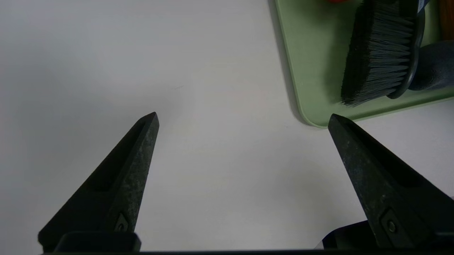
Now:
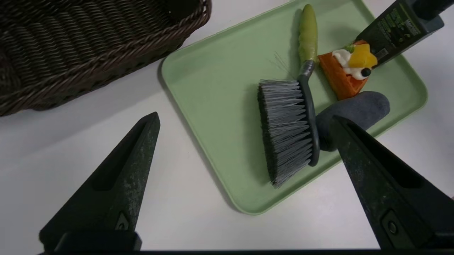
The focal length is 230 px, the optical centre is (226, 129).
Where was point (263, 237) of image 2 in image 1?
[316, 152]
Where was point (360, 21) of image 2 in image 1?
out of view
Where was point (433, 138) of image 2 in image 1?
out of view
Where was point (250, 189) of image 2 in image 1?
[318, 103]
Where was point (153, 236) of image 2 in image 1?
[214, 117]
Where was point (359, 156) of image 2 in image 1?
on the gripper
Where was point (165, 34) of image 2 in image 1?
out of view
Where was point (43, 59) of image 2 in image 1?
out of view
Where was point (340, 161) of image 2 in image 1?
[418, 106]
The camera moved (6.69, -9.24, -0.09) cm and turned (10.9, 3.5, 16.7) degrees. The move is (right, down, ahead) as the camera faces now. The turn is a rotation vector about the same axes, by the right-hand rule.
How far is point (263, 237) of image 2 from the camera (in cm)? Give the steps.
Match in image 1: (316, 152)
Lens distortion: small
Without the rotation = (316, 152) rotated by (-10.9, -3.5, -16.7) degrees = (312, 170)
Disparity in y = 170 - 237 = -67 px
Pixels from centre = 170 - 129 = 41 px
Depth = (focal length * move down - pixels from centre * move ahead) / disparity = (230 * (-9.24) - 41 * (-0.09)) / (-67) = (-2125.2 - (-3.69)) / (-67) = -2121.51 / (-67) = 31.7 cm
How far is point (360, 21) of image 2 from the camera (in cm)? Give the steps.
Match in image 1: out of view, so can't triangulate
Estimated depth ~ 41.3 cm
